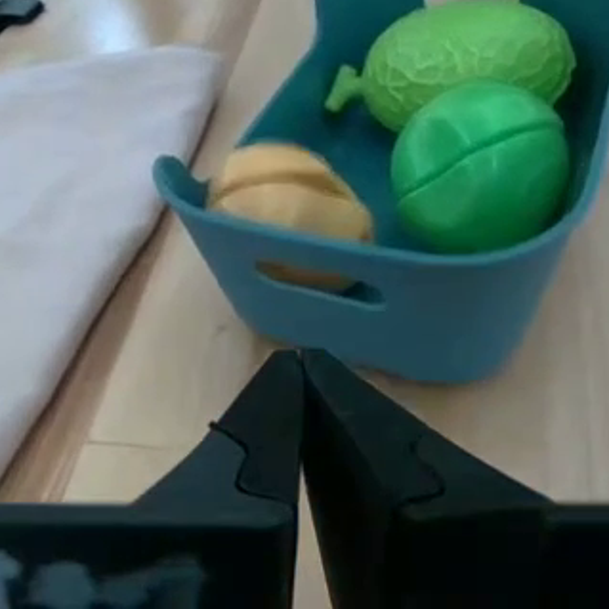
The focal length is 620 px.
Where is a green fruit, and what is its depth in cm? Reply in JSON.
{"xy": [468, 39], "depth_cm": 20.2}
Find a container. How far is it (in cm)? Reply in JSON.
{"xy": [430, 319], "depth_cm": 13.9}
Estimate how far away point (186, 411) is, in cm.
17.9
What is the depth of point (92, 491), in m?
0.168
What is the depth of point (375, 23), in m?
0.245
